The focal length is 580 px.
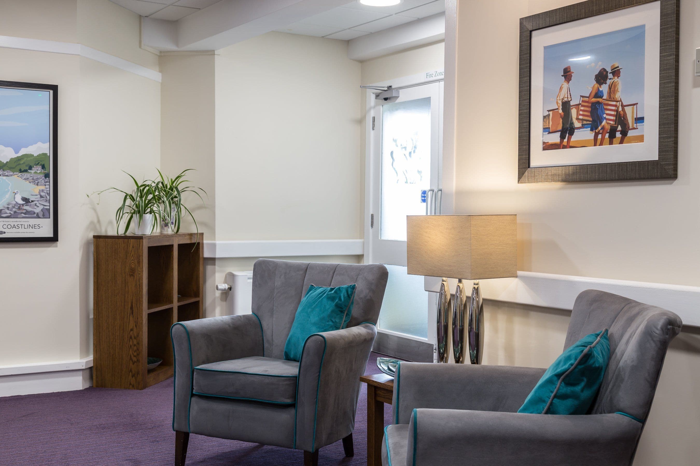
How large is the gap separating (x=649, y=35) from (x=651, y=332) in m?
1.11

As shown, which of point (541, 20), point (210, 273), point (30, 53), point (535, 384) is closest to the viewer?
point (535, 384)

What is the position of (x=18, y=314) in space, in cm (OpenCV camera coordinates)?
(-211, 52, 368)

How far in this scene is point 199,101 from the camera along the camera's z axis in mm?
4461

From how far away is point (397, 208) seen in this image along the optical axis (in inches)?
185

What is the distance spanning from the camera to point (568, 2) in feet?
7.38

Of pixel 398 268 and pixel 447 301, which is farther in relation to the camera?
pixel 398 268

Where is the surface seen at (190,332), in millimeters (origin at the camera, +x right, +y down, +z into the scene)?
(-714, 446, 2578)

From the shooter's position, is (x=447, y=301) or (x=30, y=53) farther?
(x=30, y=53)

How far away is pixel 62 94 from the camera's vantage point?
3.76 m

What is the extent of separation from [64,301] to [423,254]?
2.66 m

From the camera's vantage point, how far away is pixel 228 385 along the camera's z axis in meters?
2.44

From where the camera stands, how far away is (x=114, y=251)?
3.78m

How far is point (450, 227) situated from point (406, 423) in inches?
29.0

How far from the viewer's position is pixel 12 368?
3.62m

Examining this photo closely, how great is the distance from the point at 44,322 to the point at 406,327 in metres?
2.59

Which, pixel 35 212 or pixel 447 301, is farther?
pixel 35 212

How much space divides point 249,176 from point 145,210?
887 millimetres

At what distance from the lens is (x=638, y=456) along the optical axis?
6.42 feet

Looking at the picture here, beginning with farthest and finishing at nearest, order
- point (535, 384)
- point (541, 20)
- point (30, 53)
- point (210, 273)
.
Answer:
1. point (210, 273)
2. point (30, 53)
3. point (541, 20)
4. point (535, 384)

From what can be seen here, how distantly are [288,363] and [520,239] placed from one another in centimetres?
117

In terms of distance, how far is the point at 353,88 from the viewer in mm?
5000

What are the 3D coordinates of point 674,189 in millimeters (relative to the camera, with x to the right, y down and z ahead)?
(1084, -144, 1924)
